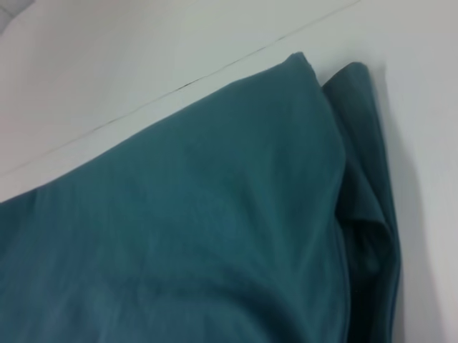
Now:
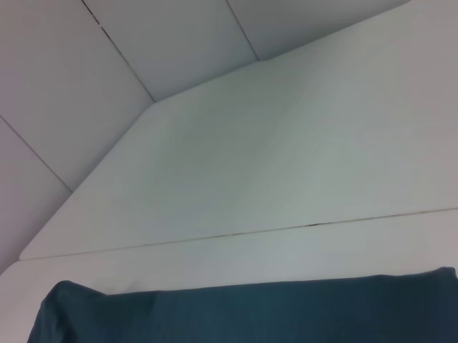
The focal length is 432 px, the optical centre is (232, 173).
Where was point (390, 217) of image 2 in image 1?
[250, 55]
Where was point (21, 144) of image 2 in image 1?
out of view
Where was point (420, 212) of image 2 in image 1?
[276, 41]
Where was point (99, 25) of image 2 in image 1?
out of view
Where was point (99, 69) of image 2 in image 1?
out of view
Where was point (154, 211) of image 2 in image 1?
[25, 127]
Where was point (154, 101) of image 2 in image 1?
[11, 16]
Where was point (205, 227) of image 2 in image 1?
[78, 125]
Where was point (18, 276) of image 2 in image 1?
out of view
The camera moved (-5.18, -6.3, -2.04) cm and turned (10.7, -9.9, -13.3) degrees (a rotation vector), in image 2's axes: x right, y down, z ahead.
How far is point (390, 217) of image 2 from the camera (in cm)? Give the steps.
Match in image 1: (250, 55)
Lens distortion: small
Corrected for the turn = (250, 55) rotated by (-10.7, 9.9, 13.3) degrees = (341, 152)
Disparity in y = 152 - 217 = -65 px
Pixels from centre = 152 - 173 = -21 px
Depth = (focal length · move down - pixels from centre · move ahead) / disparity = (432 · (-6.3) - (-21) · (-2.04)) / (-65) = (-2721.6 - 42.84) / (-65) = -2764.44 / (-65) = 42.5 cm
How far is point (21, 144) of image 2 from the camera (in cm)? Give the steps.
Match in image 1: out of view, so can't triangulate
Depth by eye ≈ 100.2 cm
